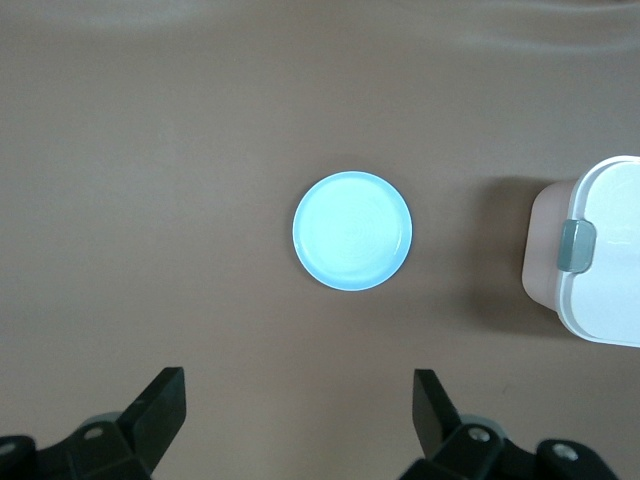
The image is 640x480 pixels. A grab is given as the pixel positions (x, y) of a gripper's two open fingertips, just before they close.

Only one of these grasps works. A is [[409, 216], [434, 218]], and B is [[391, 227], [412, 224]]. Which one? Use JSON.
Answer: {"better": "B", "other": "finger_hits_object"}

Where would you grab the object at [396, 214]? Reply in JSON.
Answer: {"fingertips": [[389, 231], [414, 230]]}

